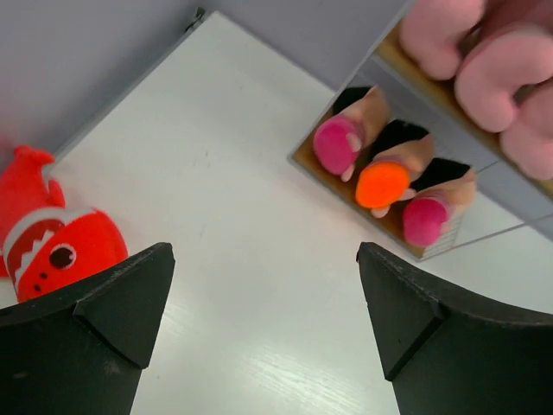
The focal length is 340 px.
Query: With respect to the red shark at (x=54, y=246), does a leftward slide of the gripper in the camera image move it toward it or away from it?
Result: toward it
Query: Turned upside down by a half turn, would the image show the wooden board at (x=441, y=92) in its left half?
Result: yes
